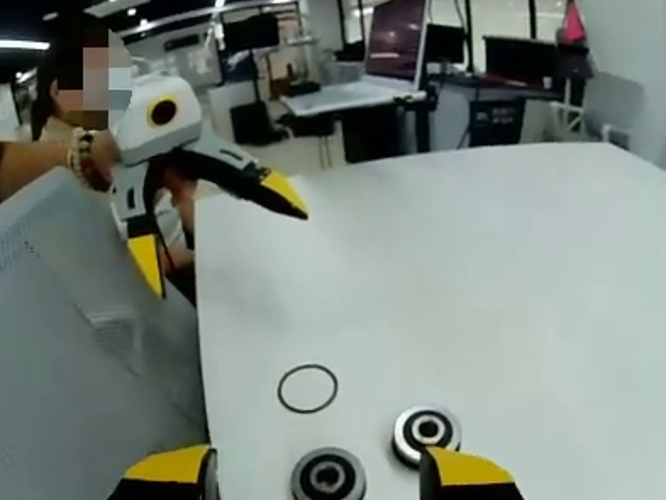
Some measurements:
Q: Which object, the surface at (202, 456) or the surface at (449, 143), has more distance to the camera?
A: the surface at (449, 143)
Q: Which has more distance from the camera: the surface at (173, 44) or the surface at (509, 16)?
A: the surface at (173, 44)
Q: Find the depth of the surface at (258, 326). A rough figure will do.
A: 31 cm
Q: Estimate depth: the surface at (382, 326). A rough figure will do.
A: 29 cm
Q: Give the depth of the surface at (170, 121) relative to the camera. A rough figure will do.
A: 26 cm
